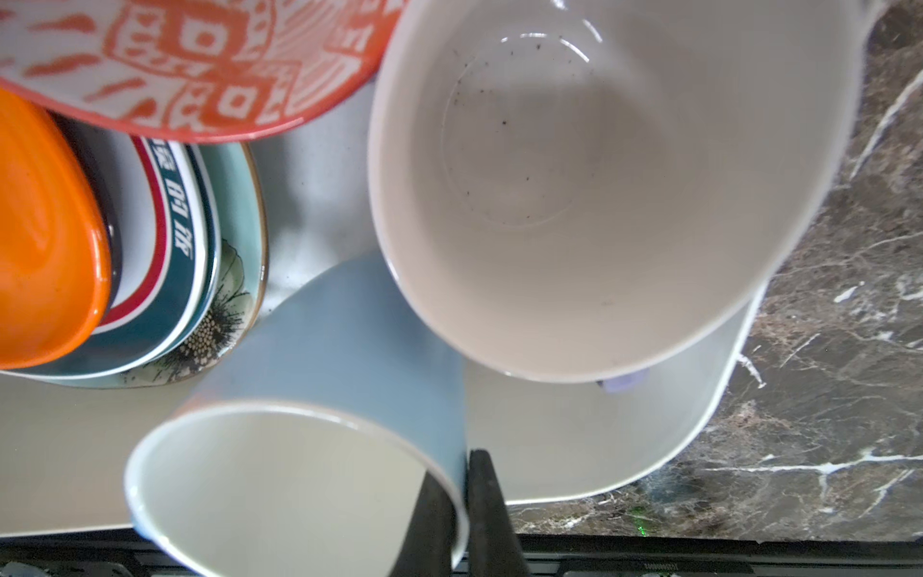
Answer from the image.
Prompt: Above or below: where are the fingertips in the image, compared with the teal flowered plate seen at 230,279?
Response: Below.

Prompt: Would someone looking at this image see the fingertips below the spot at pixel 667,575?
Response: Nope.

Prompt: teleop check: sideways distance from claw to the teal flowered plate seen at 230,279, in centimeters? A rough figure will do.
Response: 10 centimeters left.

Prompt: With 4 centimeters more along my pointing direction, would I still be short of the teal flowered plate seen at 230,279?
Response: Yep.

